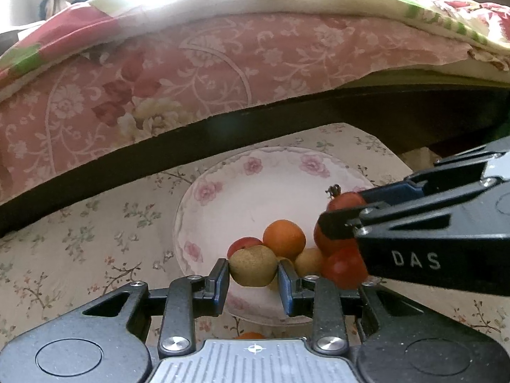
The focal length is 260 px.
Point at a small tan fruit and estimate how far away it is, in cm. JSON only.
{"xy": [254, 265], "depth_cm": 14.2}
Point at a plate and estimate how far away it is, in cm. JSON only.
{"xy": [260, 187], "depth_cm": 26.9}
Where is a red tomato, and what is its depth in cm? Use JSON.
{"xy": [344, 268], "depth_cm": 17.0}
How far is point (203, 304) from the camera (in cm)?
10.2
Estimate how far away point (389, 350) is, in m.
0.05
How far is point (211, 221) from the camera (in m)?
0.24
